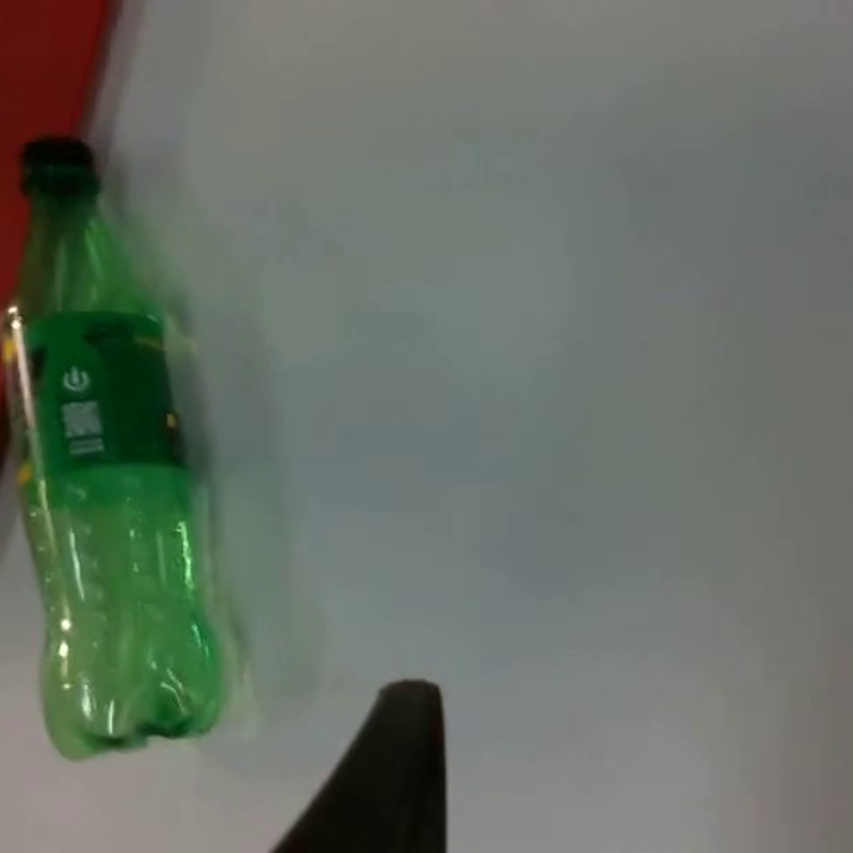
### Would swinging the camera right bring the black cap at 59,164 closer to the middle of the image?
no

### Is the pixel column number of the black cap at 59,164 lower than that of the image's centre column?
yes

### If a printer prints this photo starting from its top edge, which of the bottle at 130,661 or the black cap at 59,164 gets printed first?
the black cap

